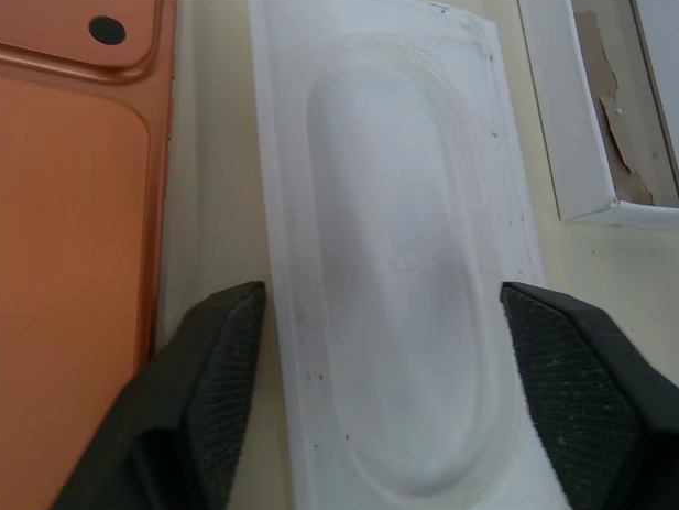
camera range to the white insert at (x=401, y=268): 4.8 in
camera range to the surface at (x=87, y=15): 3.5 in
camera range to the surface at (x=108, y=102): 3.5 in
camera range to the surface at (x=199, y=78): 4.4 in
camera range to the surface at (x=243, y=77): 4.5 in
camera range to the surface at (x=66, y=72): 3.4 in
